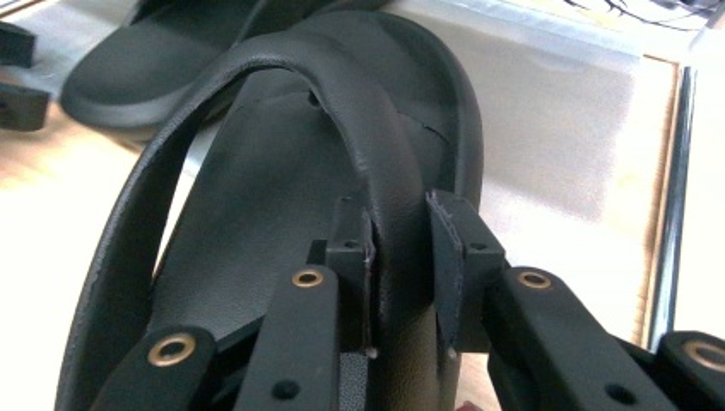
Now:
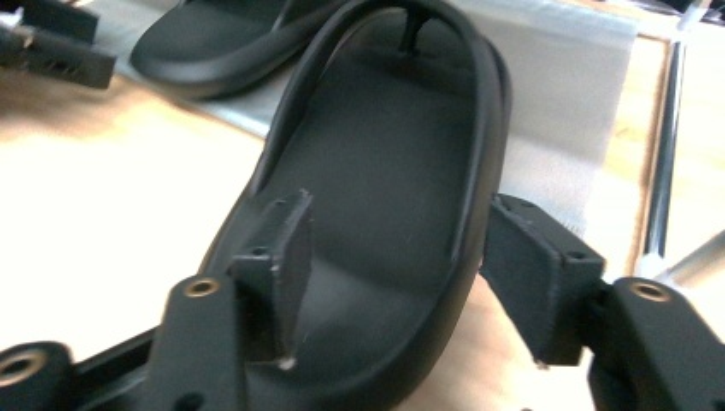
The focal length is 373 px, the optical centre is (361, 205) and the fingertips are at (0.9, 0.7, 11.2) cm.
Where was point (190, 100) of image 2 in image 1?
[132, 141]
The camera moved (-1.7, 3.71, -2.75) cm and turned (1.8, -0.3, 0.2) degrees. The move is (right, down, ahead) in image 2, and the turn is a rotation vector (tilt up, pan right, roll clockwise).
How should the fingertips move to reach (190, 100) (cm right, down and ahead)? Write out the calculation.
Match in image 1: (132, 141)
Lens distortion: small
With the camera's turn undone = (132, 141) rotated by (-1.8, 0.3, -0.2) degrees = (136, 154)
Disparity in x = 136 - 190 = -54 px
Pixels from centre = 136 - 361 = -225 px
Depth = (focal length * move right - pixels from centre * move ahead) / disparity = (373 * (-1.7) - (-225) * (-2.75)) / (-54) = (-634.1 - 618.75) / (-54) = -1252.85 / (-54) = 23.2 cm
Right of the camera = (x - centre x) * depth / focal length = (190 - 361) * 23.2 / 373 = -10.6 cm
Down from the camera = (y - centre y) * depth / focal length = (100 - 205) * 23.2 / 373 = -6.5 cm
From the fingertips = (right, down, depth) - fingertips = (-10.6, -6.5, 23.2) - (0.9, 0.7, 11.2) = (-11.5, -7.2, 12.0) cm
Would closing now pinch that exact spot? no
